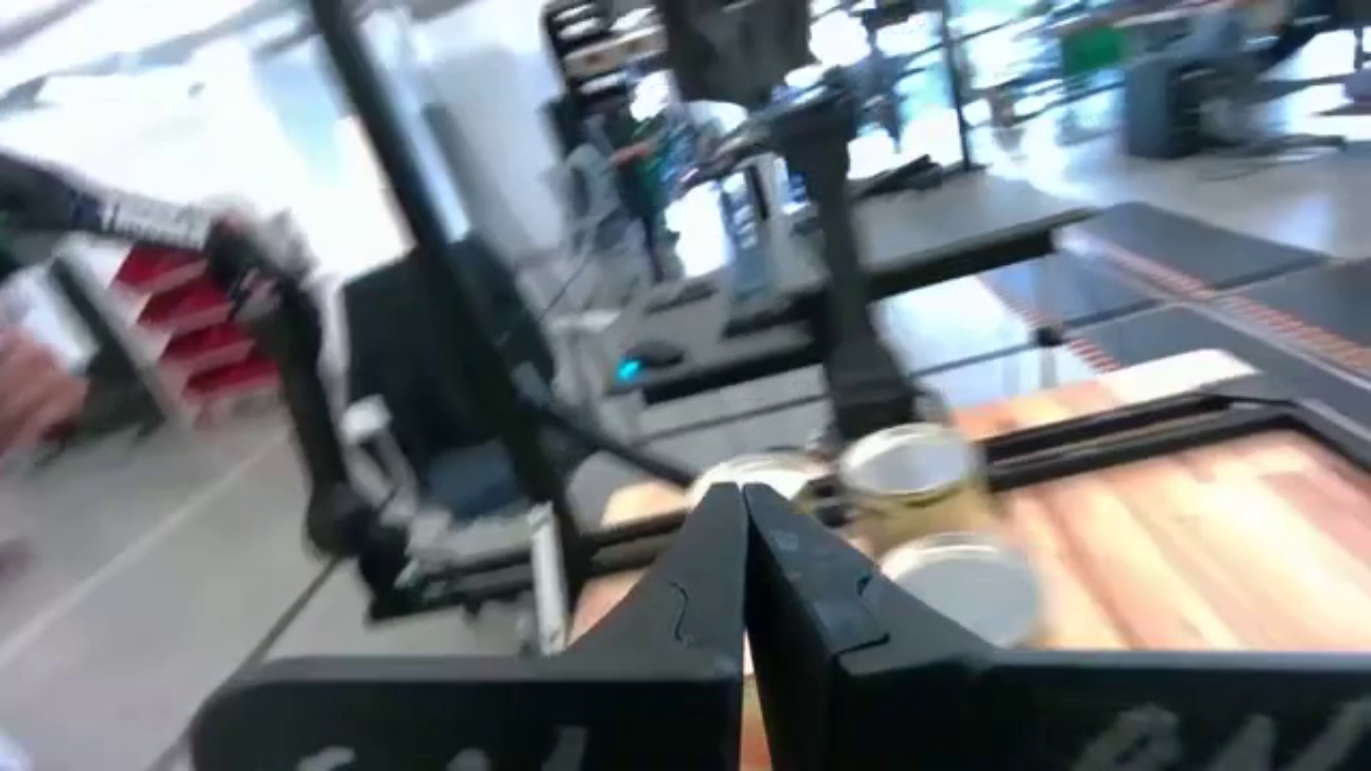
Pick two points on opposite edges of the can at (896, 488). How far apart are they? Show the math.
Physical span ≈ 7.1 cm
Edges: (848, 500), (980, 469)
Span in pixels = √((980 - 848)² + (500 - 469)²) = 136 px
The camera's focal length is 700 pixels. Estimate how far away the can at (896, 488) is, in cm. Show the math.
Depth = focal length × physical span / span in pixels = 700 × 7.1 / 136 = 36.5 cm
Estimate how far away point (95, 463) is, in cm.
543.6
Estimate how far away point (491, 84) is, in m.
4.979
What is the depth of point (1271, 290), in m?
2.575
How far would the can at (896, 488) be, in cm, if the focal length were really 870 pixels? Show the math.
Depth = focal length × physical span / span in pixels = 870 × 7.1 / 136 = 45.4 cm
